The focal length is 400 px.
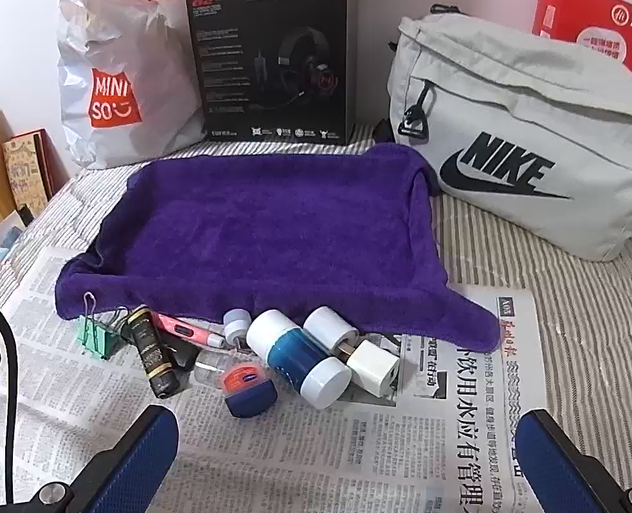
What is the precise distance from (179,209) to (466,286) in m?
0.323

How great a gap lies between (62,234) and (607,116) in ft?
2.084

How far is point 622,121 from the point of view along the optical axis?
277mm

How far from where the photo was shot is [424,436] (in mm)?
239

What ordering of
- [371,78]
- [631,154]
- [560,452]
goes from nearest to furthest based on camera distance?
[560,452]
[631,154]
[371,78]

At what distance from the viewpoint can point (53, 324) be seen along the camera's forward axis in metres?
0.333

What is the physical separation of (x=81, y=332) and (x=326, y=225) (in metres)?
0.266

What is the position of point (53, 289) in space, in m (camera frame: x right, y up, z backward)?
(-0.291, -0.029, -0.367)

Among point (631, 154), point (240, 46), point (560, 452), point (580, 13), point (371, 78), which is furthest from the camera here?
point (371, 78)

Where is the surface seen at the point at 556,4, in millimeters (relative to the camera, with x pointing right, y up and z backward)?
(272, 311, -335)

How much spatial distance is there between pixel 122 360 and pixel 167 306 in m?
0.062

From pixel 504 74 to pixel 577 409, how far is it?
325 mm

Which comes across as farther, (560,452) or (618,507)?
(560,452)

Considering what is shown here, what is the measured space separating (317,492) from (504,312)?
8.14 inches

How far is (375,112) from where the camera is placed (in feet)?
1.910

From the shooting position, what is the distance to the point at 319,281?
0.345 metres

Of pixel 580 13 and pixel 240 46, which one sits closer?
pixel 580 13

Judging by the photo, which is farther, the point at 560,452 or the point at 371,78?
the point at 371,78

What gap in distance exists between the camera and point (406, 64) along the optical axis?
397mm

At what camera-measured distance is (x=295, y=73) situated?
0.476 metres

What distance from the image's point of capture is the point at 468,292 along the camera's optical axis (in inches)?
12.84

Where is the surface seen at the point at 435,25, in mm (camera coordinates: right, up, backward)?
(124, 257, -367)

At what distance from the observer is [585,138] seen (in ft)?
0.994
